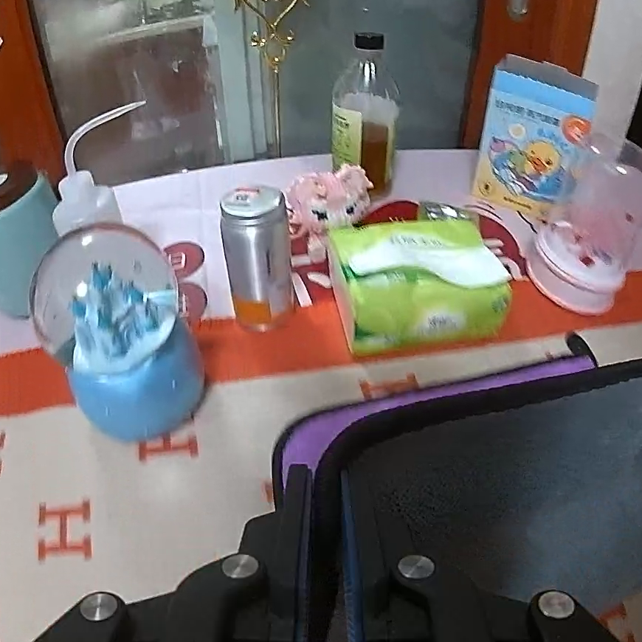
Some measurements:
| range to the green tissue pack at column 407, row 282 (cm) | 33 |
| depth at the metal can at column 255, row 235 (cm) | 32 |
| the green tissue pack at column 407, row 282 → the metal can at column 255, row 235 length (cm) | 12 |
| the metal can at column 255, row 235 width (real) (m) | 0.05 |
